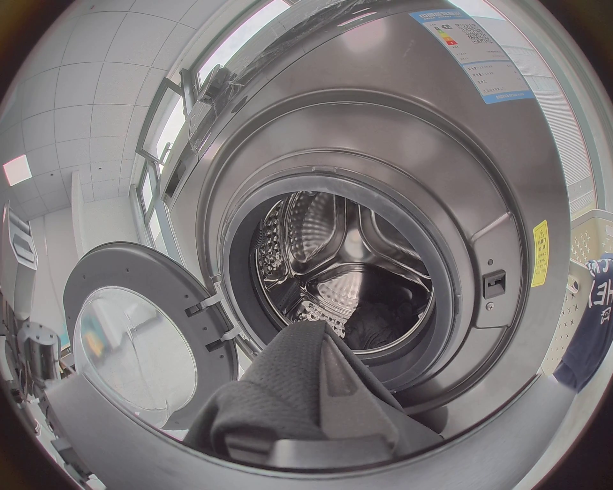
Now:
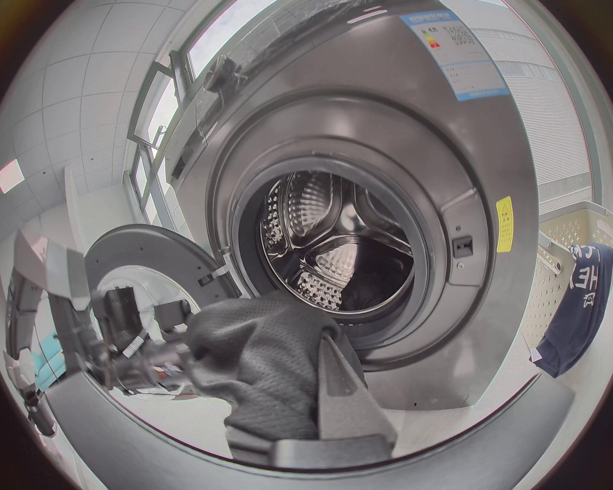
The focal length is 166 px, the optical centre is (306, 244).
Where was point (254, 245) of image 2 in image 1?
[248, 273]
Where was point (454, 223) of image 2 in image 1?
[486, 256]
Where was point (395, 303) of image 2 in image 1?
[409, 343]
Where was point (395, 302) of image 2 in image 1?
[409, 342]
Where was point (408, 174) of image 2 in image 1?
[432, 194]
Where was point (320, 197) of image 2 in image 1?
[323, 221]
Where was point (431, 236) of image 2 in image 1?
[458, 271]
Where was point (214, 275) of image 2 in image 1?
[203, 304]
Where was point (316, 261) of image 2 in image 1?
[318, 290]
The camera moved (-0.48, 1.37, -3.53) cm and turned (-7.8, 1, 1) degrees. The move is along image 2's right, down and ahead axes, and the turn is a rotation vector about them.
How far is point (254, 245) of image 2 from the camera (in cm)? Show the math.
Same point in image 1: (248, 273)
Lens distortion: small
With the camera's turn undone = (248, 273) rotated by (7.8, -1, -1) degrees = (246, 251)
Parallax in x = 246 - 254 = -8 px, too small to triangulate
Estimated depth ≈ 33.4 cm
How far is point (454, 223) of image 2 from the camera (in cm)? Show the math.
Same point in image 1: (486, 256)
Lens distortion: too large to triangulate
Estimated depth ≈ 12.8 cm
